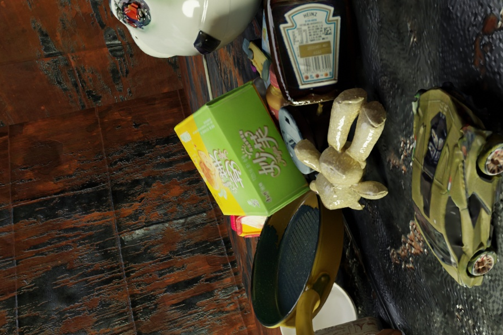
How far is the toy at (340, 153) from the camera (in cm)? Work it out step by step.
Edges: (355, 87), (354, 209)
Real span ≈ 12.2 cm
Span in the image = √((355 − 354)² + (209 − 87)²) = 122 px
Focal length ≈ 520 px
Depth = focal length × real span / span in the image = 520 × 12.2 / 122 = 52.0 cm
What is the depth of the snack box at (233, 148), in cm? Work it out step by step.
Edges: (210, 100), (275, 212)
Real span ≈ 17.8 cm
Span in the image = √((275 − 210)² + (212 − 100)²) = 129 px
Depth = focal length × real span / span in the image = 520 × 17.8 / 129 = 71.8 cm
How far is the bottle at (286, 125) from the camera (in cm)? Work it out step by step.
Edges: (267, 78), (310, 173)
Real span ≈ 13.5 cm
Span in the image = √((310 − 267)² + (173 − 78)²) = 104 px
Depth = focal length × real span / span in the image = 520 × 13.5 / 104 = 67.5 cm
